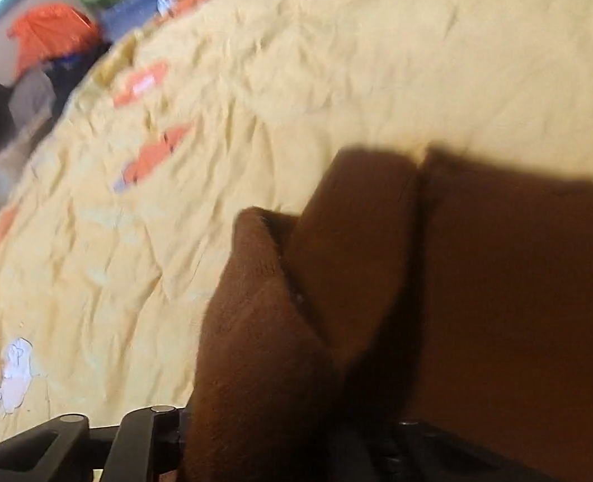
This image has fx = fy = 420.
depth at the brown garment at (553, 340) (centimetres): 13.3
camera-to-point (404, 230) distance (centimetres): 16.6
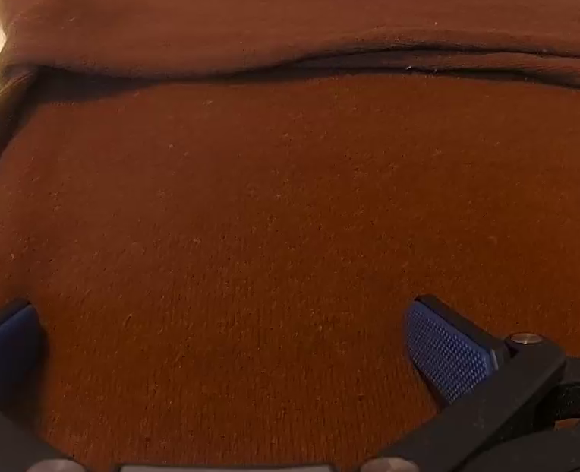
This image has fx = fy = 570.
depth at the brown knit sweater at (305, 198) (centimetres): 17.3
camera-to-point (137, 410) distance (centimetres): 12.1
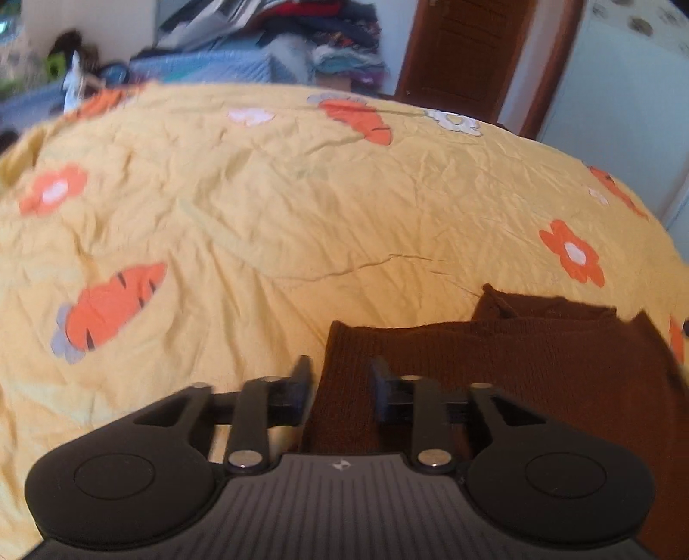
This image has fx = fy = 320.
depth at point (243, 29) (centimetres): 113.0
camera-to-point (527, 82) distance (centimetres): 169.7
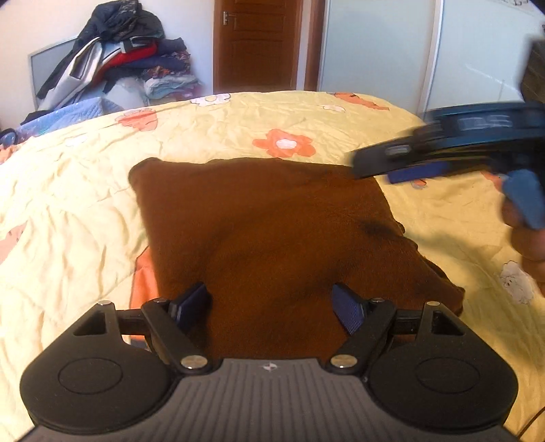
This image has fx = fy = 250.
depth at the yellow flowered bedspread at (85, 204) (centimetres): 24.1
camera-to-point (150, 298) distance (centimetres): 16.8
